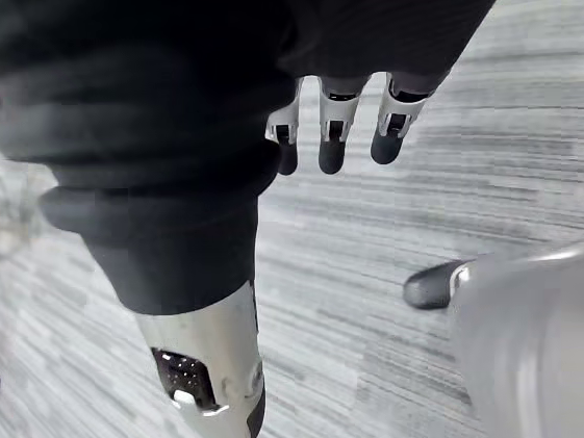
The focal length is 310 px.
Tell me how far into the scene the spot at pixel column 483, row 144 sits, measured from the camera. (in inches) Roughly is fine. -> 21 in
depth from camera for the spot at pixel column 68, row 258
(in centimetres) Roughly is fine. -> 107 cm
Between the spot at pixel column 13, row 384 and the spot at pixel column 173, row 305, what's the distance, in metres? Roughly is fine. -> 1.57 m
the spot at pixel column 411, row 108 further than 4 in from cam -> Yes
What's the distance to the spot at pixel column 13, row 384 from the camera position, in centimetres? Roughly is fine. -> 111 cm
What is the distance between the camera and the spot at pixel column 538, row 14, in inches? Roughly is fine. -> 21 in
